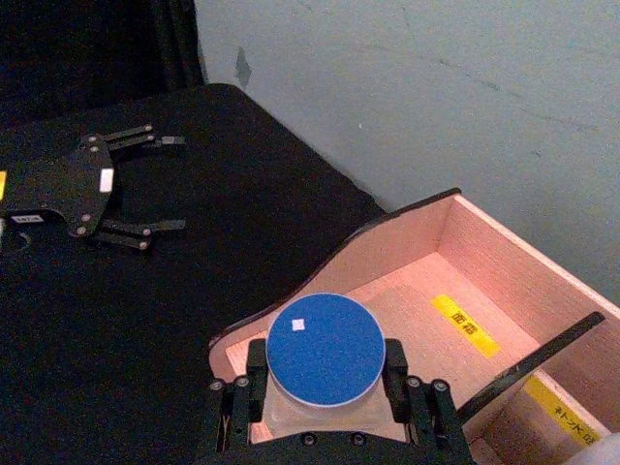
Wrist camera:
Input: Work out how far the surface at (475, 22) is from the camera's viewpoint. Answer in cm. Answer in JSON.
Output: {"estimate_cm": 28.5}
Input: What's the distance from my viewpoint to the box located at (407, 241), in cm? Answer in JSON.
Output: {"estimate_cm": 26.4}
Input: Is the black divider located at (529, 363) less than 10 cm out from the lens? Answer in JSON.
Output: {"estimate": false}
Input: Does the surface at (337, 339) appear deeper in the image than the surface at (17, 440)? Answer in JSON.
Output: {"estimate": false}
